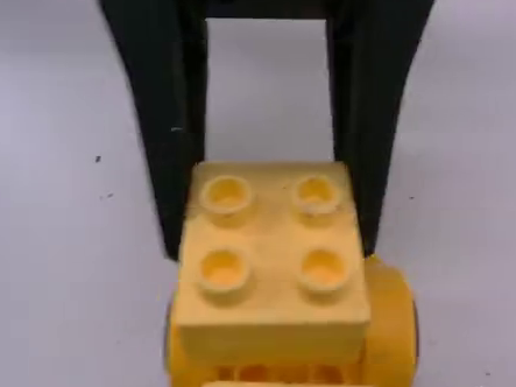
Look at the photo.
**How much is the width of the block at (273, 291)? (Unit: cm)**
3 cm

**How much distance separates the camera from the block at (273, 291)? (Unit: cm)**
8 cm

